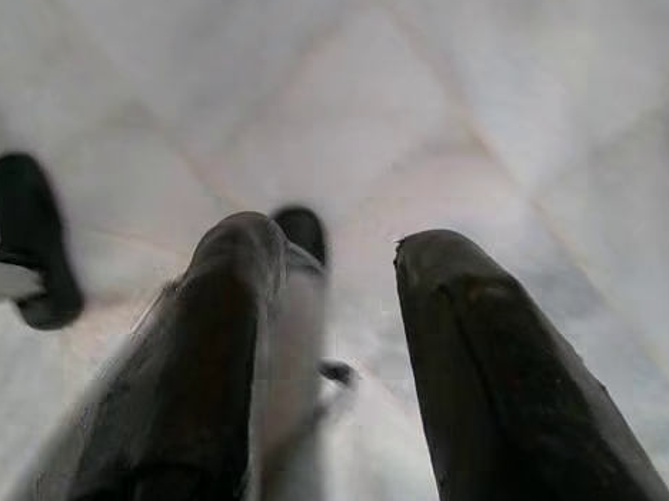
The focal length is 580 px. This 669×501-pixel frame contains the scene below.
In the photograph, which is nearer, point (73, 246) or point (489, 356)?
point (489, 356)

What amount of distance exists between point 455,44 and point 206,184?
11.97 inches

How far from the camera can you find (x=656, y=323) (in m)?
0.66

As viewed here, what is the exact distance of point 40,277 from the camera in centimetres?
59.8

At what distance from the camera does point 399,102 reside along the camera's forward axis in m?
0.60

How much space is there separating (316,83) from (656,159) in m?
0.38

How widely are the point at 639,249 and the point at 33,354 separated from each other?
69.2 centimetres

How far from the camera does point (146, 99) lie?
60.0 centimetres

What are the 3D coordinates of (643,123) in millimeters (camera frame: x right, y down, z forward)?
(329, -136, 617)

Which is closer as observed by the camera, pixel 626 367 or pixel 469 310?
pixel 469 310

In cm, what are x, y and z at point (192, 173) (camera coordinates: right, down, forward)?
(-15.6, -8.4, 61.5)

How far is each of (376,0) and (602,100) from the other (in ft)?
0.86

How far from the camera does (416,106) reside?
60.6 centimetres

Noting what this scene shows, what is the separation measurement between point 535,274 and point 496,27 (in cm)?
26.9

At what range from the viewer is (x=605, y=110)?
0.61 meters

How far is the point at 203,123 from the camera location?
60.5 cm

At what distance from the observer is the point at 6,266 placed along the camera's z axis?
522 millimetres

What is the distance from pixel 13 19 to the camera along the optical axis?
22.91 inches

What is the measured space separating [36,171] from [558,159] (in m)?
0.57

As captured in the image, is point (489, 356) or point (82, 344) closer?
point (489, 356)

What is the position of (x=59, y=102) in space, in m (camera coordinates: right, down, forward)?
(-0.299, -0.161, 0.599)
